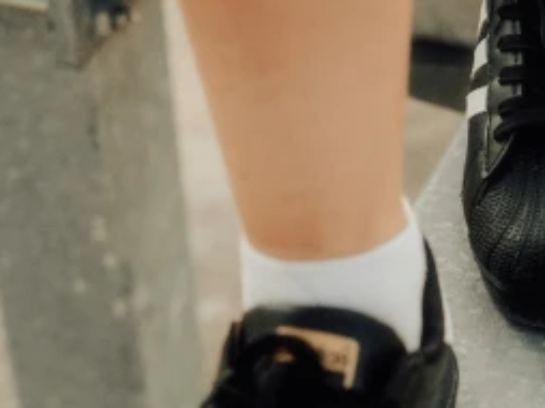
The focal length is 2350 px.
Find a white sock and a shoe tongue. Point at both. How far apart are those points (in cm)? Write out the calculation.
White sock: pixel (348, 282), depth ≈ 97.1 cm
Shoe tongue: pixel (331, 340), depth ≈ 96.3 cm
Offset across the image ≈ 2.5 cm
Depth offset = 97.1 − 96.3 = 0.8 cm
Straight-line distance = √(offset across the image² + depth offset²) = √(2.5² + 0.8²) = 2.6 cm
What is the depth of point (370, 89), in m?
0.929
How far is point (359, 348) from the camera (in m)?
0.966
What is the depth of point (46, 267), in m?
1.423
